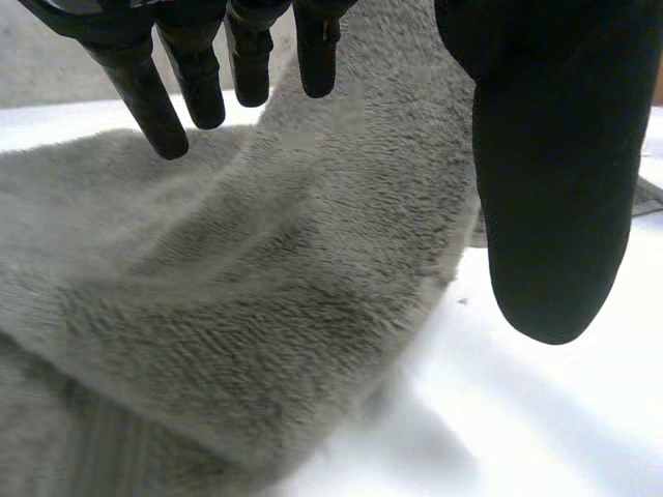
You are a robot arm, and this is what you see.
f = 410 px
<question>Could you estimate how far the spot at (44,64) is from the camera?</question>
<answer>60.1cm</answer>
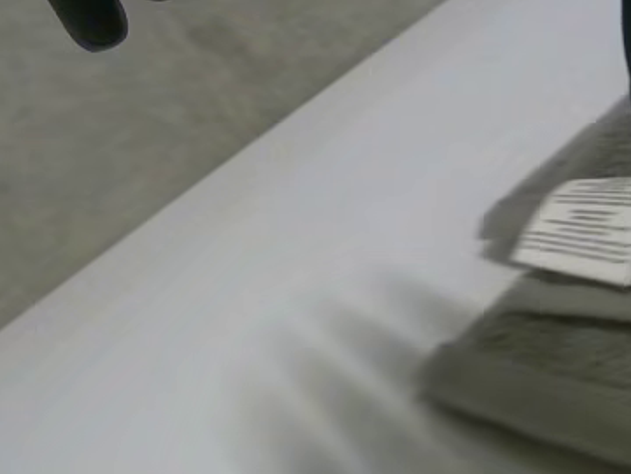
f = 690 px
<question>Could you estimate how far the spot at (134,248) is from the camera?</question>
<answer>64.1cm</answer>
